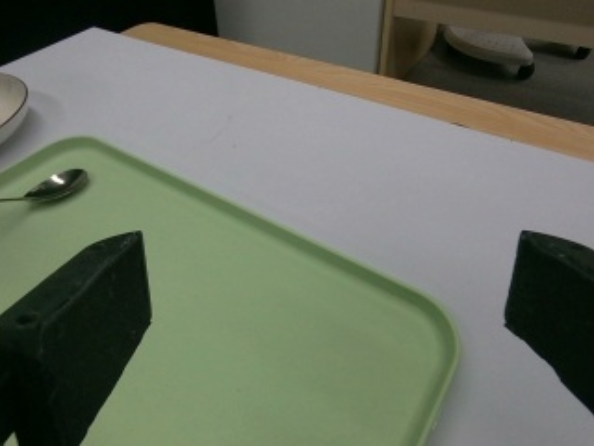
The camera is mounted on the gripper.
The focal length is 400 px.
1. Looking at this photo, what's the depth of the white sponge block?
I can't spot any white sponge block.
2. Tell me how far into the scene the spot at column 218, row 270 sits, measured from the camera.
The picture puts the spot at column 218, row 270 at a depth of 0.27m.
3. At which pixel can you see the spoon, and how far away, in m?
column 56, row 186, 0.33m
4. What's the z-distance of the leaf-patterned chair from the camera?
This image doesn't seem to have a leaf-patterned chair in it.
